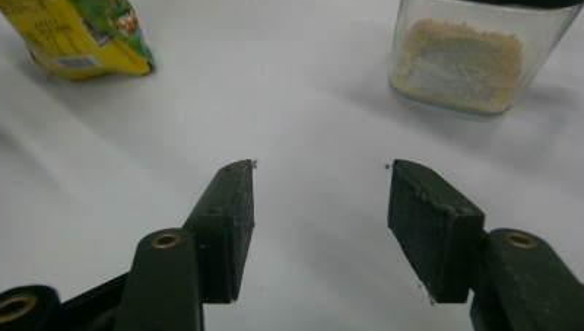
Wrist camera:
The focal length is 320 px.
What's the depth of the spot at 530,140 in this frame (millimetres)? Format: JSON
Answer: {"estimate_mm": 164}
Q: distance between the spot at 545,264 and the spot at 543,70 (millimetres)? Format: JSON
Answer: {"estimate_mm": 182}
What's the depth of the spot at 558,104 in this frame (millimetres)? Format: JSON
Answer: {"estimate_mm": 173}
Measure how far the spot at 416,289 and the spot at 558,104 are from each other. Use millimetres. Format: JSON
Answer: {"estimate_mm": 135}
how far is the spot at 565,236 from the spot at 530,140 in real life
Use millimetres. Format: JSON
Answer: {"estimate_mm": 53}
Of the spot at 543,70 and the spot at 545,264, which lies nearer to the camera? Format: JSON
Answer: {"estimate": "spot at 545,264"}
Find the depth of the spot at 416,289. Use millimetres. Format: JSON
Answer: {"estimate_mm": 134}
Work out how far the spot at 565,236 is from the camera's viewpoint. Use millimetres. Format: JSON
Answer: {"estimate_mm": 136}
